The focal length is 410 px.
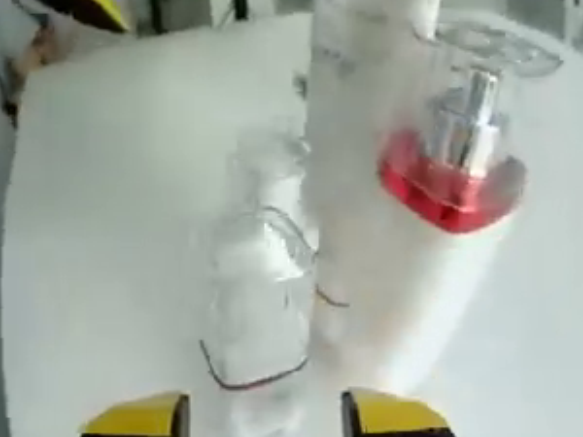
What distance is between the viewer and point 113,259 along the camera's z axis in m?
0.255

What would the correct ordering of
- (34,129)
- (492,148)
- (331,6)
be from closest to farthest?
(492,148) < (331,6) < (34,129)

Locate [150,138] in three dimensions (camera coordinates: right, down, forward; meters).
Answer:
(-0.136, -0.077, 0.377)

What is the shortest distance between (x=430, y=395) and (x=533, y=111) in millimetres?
426

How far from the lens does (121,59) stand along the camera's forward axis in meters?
0.577

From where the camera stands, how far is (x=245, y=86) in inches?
18.47

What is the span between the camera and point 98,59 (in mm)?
584

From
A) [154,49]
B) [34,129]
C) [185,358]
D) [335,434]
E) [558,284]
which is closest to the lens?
[335,434]

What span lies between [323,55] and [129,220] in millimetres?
205

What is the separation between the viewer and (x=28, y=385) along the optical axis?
178 mm

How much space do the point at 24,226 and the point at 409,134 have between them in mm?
295

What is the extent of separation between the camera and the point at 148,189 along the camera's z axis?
0.313 m

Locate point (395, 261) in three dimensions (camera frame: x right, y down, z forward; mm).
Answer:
(33, 14, 128)

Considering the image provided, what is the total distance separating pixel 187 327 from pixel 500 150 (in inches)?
7.20

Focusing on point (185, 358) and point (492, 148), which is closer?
point (492, 148)

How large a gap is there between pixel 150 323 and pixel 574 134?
1.643 feet

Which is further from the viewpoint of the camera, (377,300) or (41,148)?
(41,148)

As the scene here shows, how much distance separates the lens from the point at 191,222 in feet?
0.933

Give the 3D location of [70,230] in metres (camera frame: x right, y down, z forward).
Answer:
(-0.163, 0.009, 0.275)

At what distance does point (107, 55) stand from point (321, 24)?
1.945 ft

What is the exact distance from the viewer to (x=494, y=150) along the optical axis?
9.5 cm

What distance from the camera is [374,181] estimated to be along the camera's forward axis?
0.436ft
